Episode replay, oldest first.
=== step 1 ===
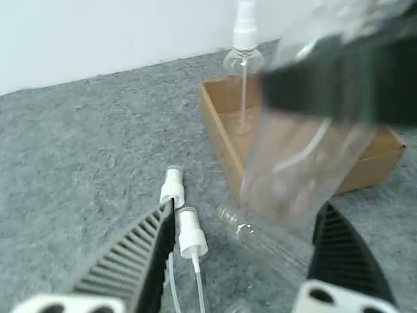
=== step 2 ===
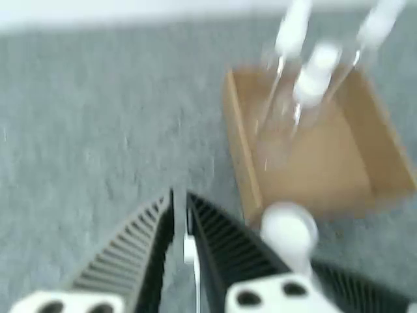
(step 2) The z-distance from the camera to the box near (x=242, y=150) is 29.4 cm.
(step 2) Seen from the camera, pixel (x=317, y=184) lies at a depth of 35.0 cm.
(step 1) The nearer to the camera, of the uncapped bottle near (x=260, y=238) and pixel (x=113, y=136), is the uncapped bottle near (x=260, y=238).
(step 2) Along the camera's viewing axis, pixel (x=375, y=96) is 33.8 cm out.
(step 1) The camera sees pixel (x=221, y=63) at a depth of 39.6 cm.
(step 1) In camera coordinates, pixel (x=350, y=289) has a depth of 7.7 cm.
